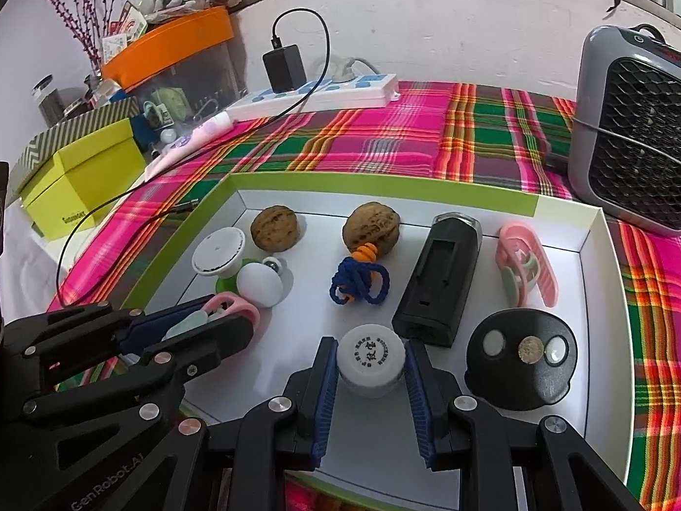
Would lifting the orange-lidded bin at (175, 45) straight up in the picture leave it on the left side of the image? Yes.
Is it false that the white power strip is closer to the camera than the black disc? Yes.
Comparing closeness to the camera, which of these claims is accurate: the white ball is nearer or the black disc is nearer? The black disc is nearer.
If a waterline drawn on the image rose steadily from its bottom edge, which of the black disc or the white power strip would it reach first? The black disc.
